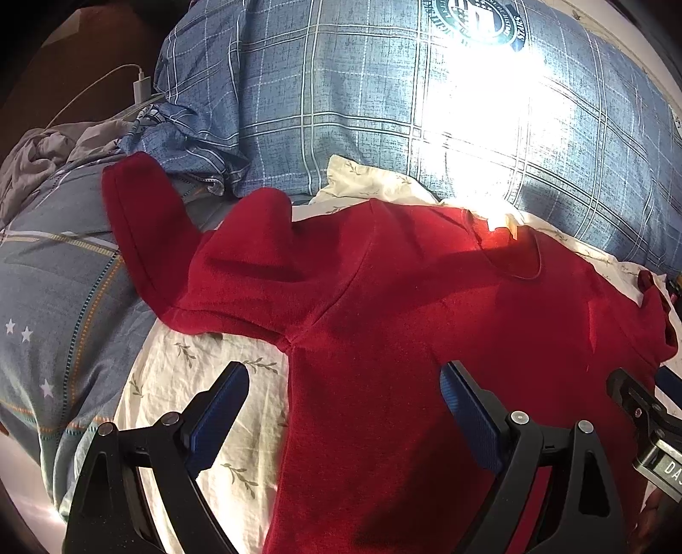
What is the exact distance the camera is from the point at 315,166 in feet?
1.109

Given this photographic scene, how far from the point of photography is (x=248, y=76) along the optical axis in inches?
11.09

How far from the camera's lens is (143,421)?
0.452ft

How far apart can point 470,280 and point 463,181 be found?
0.572 feet

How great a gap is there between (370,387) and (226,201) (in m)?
0.355

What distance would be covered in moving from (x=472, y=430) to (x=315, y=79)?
39.3cm

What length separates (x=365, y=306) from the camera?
185 mm

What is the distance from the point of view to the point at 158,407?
0.147m

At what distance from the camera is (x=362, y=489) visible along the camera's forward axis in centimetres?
11.2

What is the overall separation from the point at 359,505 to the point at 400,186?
33.0 centimetres

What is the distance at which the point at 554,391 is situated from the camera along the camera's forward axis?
142 mm

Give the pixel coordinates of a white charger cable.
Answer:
(141, 85)

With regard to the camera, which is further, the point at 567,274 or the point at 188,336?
the point at 567,274

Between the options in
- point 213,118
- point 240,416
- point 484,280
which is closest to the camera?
point 240,416

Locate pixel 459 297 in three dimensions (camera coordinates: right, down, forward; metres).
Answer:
(0.093, 0.005, 0.196)

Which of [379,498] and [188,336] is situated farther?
[188,336]

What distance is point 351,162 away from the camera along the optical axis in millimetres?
315

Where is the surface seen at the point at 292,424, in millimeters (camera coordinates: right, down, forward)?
(-28, 76, 136)

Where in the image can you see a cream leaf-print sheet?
(200,383)
